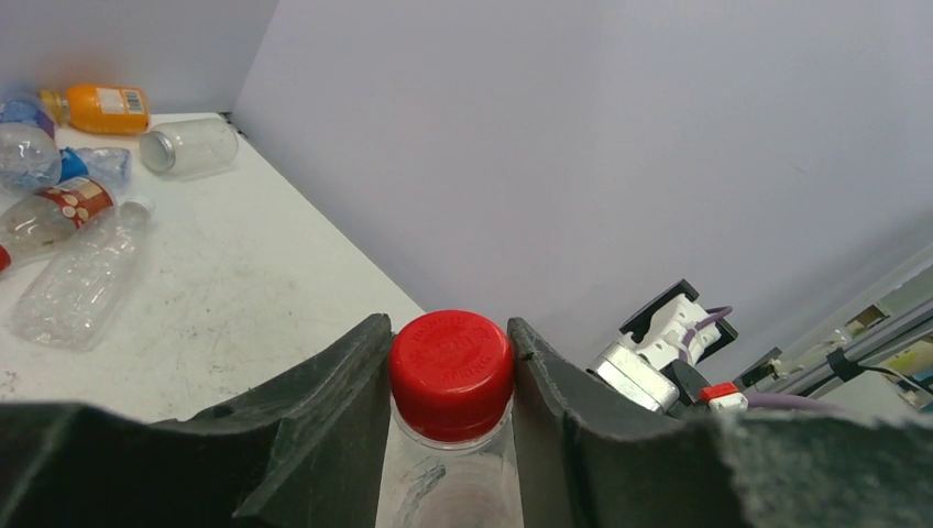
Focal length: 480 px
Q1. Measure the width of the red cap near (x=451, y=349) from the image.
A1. Side to side, the width of the red cap near (x=451, y=349) is about 1.2 in.

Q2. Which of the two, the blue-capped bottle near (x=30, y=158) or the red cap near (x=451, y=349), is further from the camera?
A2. Out of the blue-capped bottle near (x=30, y=158) and the red cap near (x=451, y=349), the one further from the camera is the blue-capped bottle.

